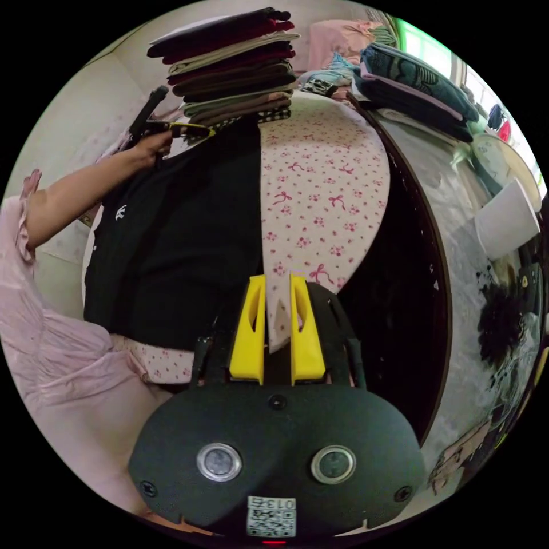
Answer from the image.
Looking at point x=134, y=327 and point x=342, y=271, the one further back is point x=134, y=327.
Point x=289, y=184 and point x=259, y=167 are 10 centimeters apart.
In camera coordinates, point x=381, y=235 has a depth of 27 centimeters.
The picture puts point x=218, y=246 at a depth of 31 centimeters.
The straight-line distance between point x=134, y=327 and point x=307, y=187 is 54 centimeters.
